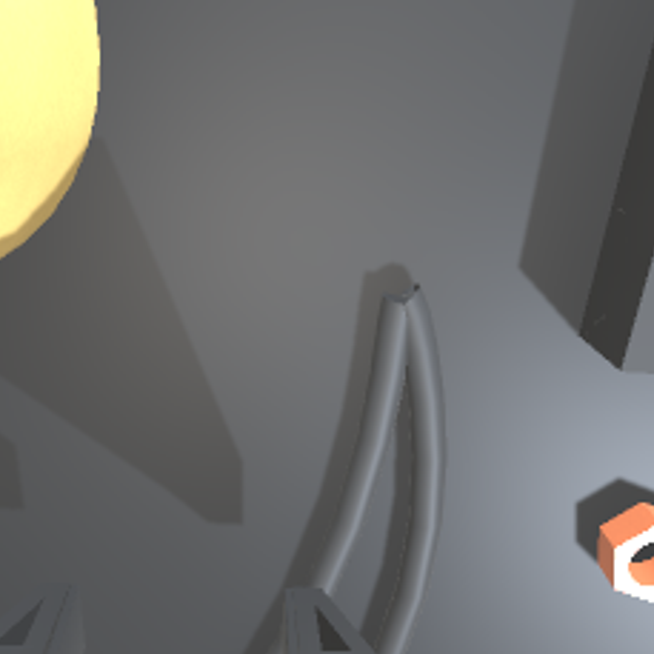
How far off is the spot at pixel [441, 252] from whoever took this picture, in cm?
13.8 cm or so.

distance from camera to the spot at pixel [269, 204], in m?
I'd estimate 0.134 m.

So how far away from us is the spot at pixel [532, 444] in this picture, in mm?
It's about 149 mm away.

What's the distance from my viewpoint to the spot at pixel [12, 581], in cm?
Its depth is about 15.2 cm.

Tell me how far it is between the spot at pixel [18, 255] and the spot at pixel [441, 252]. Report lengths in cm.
Approximately 7.5 cm.

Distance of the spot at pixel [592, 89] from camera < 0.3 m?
yes

